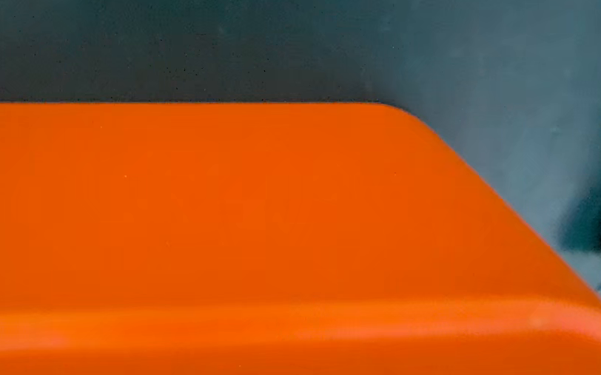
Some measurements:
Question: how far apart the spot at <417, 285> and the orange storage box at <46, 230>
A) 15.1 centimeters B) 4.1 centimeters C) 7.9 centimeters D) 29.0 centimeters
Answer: B

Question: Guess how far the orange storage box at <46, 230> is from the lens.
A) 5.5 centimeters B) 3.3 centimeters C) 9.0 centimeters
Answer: A

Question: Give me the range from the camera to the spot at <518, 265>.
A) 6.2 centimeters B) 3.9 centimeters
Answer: A

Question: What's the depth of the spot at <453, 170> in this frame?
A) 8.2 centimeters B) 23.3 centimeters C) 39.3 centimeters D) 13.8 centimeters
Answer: A

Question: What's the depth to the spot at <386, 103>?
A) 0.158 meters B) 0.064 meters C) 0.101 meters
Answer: C

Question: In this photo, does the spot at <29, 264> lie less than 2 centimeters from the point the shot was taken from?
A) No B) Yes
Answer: A

